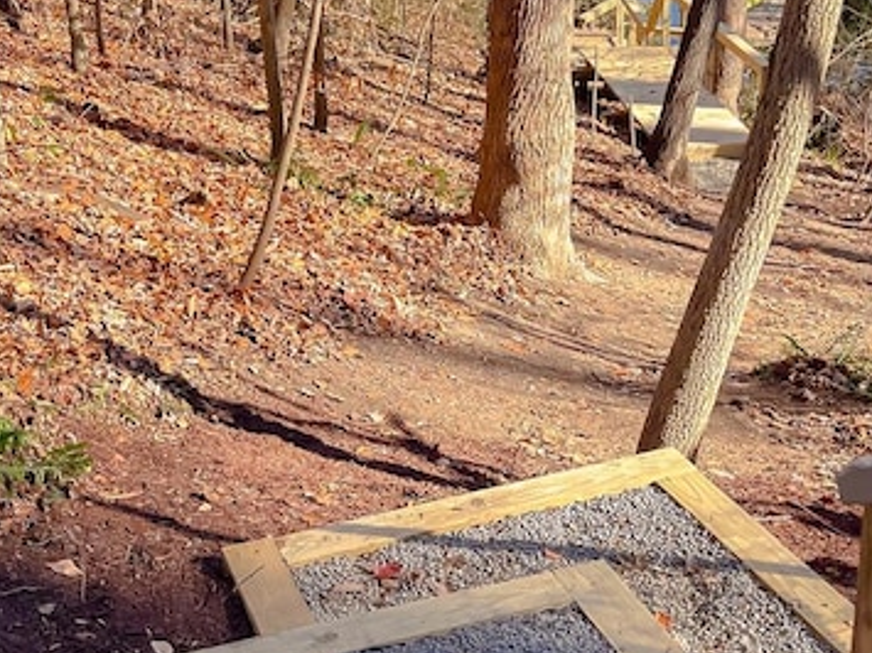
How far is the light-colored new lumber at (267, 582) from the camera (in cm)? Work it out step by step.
Edge pixels: (247, 541), (285, 632)
True size ≈ 29.9 cm
Size in pixels = √((285 − 247)² + (632 − 541)²) = 99 px
Focal length ≈ 1410 px
Depth = focal length × true size ÷ size in pixels = 1410 × 29.9 ÷ 99 = 425.8 cm
